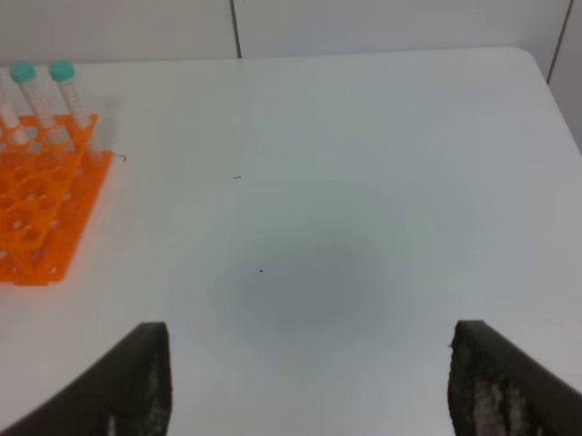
Prompt: How far must I push the gripper forward so the fingertips line up with the test tube rack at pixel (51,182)?
Response: approx. 33.3 centimeters

Prompt: Is the target, the test tube rack, left or right of where the fingers are?
Response: left

